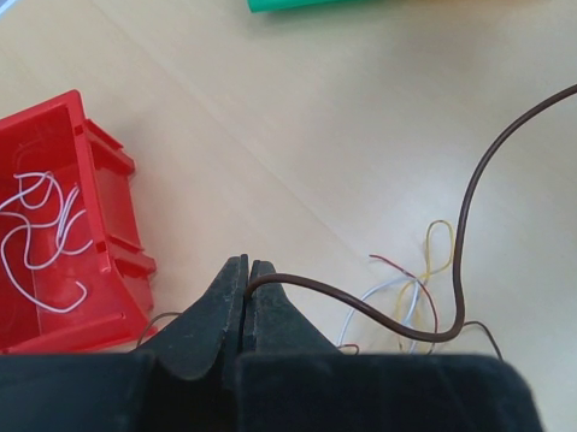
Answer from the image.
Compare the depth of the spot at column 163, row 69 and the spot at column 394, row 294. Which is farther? I think the spot at column 163, row 69.
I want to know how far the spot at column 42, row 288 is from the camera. 373mm from the camera.
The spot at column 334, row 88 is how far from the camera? Close to 382mm.
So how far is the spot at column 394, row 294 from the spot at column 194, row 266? My estimate is 151mm.
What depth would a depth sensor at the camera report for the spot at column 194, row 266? Maybe 363mm.
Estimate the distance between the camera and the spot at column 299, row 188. 364mm, roughly.
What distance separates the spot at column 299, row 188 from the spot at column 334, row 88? The distance is about 88mm.
